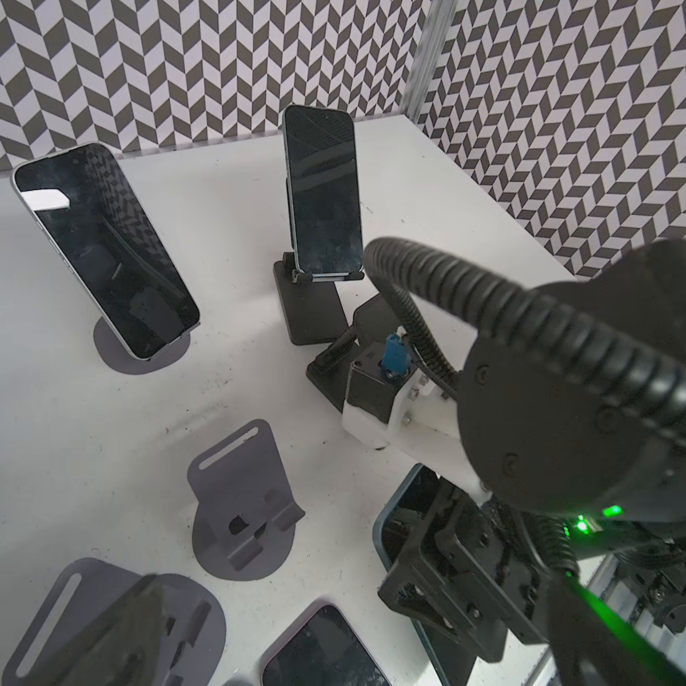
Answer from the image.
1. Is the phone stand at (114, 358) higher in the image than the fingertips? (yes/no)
Yes.
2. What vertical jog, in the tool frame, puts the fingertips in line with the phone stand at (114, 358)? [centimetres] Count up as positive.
-7
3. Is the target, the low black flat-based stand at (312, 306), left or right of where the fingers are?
left
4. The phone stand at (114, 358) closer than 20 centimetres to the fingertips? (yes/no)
No.
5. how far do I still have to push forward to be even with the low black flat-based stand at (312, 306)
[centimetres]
38
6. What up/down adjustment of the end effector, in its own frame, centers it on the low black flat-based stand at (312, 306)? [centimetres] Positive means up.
-6
